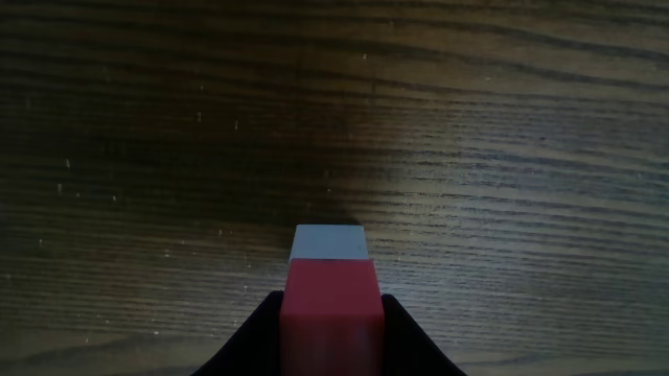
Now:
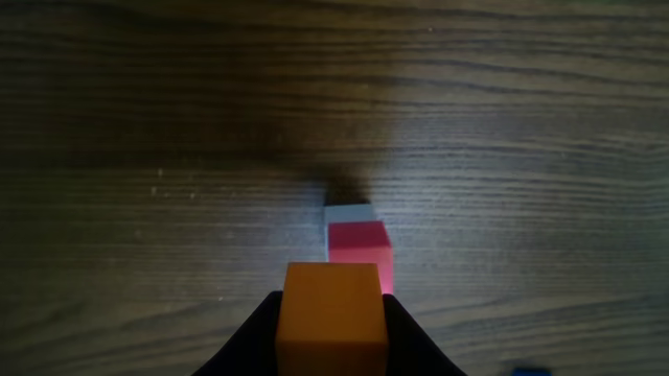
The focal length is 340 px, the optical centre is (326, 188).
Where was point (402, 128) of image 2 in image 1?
[414, 124]
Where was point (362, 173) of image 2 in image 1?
[351, 185]
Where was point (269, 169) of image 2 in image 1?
[221, 169]
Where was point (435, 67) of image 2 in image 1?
[470, 35]
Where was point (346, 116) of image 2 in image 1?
[334, 100]
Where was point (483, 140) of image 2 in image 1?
[528, 148]
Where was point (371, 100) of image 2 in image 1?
[371, 80]
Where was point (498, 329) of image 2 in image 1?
out of view
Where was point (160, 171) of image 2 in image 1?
[68, 163]
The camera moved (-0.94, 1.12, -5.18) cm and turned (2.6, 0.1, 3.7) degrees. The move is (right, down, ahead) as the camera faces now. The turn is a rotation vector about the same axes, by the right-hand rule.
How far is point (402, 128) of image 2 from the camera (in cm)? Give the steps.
Same point in image 1: (414, 124)
Lens distortion: small
With the camera's turn undone = (414, 124) rotated by (-2.6, -0.1, -3.7) degrees = (409, 134)
Parallax in x = 409 − 402 = 7 px, too small to triangulate
Depth by eye ≈ 17.1 cm
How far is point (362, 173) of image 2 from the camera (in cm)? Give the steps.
Same point in image 1: (351, 185)
Lens distortion: small
With the camera's turn undone = (351, 185) rotated by (-2.6, -0.1, -3.7) degrees = (351, 199)
Parallax in y = 199 − 173 = 26 px
Pixels from centre = 199 − 188 = 11 px
Depth = (focal length × move down − pixels from centre × move ahead) ÷ parallax = (340 × 1.12 − 11 × (-5.18)) ÷ 26 = (380.8 − (-56.98)) ÷ 26 = 437.78 ÷ 26 = 16.8 cm
